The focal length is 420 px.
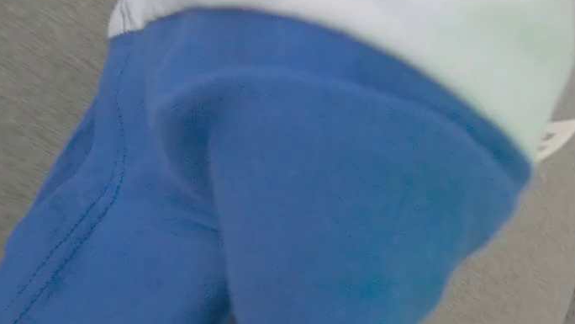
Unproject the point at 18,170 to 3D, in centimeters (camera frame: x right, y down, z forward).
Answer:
(-11.0, 0.4, 17.4)

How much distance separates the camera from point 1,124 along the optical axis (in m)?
0.176

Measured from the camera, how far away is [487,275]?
0.243m

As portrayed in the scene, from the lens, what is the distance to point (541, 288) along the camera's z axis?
260mm

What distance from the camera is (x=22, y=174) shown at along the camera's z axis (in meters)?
0.174

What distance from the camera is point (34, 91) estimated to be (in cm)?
18.3

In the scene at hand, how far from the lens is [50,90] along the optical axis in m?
0.185

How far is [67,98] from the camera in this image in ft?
0.612

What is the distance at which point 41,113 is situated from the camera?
18.2 cm

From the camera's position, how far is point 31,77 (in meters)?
0.184

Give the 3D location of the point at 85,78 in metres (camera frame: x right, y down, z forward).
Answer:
(-0.088, -0.036, 0.191)
